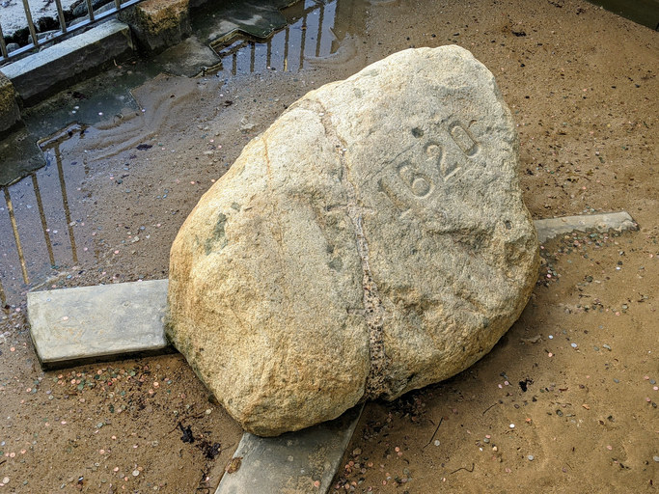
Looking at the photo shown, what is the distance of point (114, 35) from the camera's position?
16.9 ft

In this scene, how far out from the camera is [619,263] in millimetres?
3840

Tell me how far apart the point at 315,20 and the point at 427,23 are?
1075 mm

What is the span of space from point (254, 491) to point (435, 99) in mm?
2004

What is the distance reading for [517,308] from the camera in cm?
319

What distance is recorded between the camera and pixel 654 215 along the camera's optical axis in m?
4.19

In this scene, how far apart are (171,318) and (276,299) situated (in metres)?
0.76

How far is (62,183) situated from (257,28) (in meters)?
2.47

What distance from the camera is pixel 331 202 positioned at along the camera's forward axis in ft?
9.36

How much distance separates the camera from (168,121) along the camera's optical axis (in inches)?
189

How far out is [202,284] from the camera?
109 inches

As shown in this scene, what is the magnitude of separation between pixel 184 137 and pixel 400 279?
2.48m

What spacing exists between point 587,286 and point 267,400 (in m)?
2.04

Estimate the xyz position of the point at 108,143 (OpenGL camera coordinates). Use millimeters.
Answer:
(-1562, 733, -4582)

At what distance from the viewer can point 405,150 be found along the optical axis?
3.02m

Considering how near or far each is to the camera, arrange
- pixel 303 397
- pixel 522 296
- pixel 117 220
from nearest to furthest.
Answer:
pixel 303 397, pixel 522 296, pixel 117 220

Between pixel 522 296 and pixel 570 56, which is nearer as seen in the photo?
pixel 522 296

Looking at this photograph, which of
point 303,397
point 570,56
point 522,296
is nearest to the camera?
point 303,397

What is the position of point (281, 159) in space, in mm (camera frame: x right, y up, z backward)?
(-218, 394, -2924)

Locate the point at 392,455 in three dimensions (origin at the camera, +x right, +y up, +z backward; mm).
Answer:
(286, -951, -2951)

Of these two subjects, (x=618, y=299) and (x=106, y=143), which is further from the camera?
(x=106, y=143)

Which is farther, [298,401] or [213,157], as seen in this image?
[213,157]

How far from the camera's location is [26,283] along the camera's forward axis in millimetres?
3656
